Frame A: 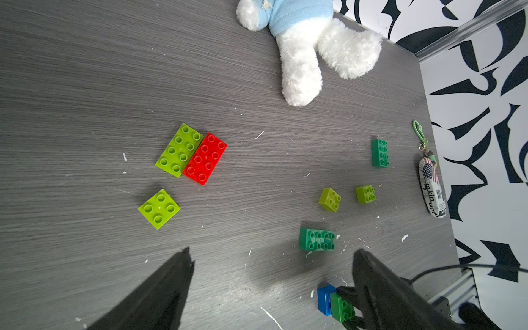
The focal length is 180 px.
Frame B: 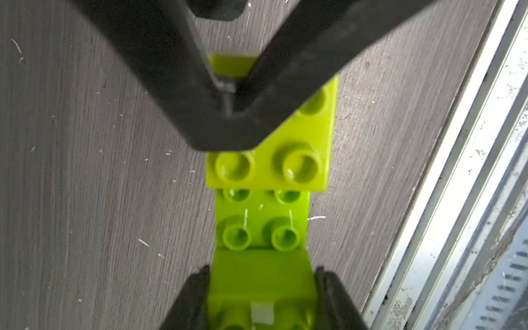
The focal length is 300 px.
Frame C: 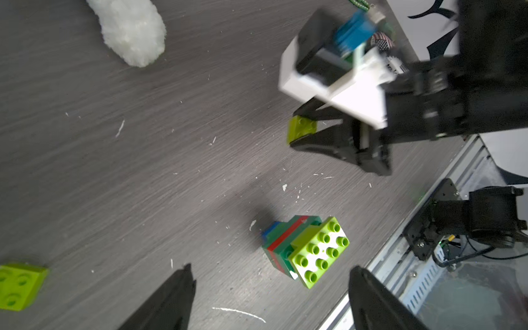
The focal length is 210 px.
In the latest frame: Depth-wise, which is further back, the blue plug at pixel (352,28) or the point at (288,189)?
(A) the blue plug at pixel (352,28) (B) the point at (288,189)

(B)

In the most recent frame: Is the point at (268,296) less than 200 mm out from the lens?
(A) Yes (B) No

(B)

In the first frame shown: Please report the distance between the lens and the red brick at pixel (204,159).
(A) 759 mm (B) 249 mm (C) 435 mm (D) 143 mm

(B)

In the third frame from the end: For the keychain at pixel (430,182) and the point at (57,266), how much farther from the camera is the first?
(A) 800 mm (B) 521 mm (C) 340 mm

(C)

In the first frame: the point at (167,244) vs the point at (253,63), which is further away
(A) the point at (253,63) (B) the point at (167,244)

(A)

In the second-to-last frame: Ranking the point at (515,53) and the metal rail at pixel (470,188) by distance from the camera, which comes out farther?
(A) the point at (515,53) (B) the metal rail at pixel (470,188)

(B)

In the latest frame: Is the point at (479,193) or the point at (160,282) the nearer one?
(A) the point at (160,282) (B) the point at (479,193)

(A)

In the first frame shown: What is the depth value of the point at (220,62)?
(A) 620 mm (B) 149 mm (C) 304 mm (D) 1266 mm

(C)

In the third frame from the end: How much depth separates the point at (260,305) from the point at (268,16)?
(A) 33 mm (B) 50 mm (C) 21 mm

(B)

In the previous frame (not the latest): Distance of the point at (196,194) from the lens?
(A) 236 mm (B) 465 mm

(A)

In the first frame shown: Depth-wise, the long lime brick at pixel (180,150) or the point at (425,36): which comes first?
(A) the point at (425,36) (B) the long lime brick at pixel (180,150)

(B)

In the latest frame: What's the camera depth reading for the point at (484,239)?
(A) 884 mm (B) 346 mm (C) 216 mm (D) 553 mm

(B)

